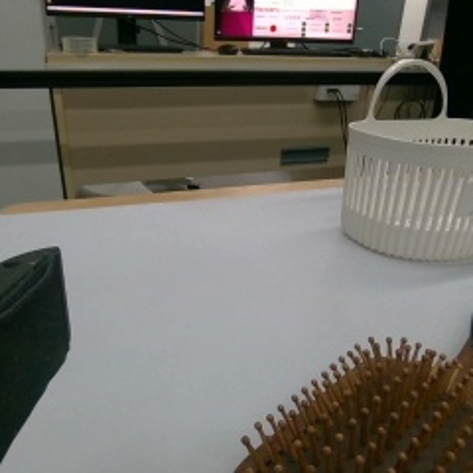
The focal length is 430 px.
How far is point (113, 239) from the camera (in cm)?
39.2
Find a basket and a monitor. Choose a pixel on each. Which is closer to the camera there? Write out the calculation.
Basket: pixel (436, 170), depth ≈ 32.2 cm
Monitor: pixel (282, 22), depth ≈ 175.3 cm
Depths: 32.2 < 175.3
Closer: basket
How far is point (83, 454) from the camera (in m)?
0.187
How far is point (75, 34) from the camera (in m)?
1.984
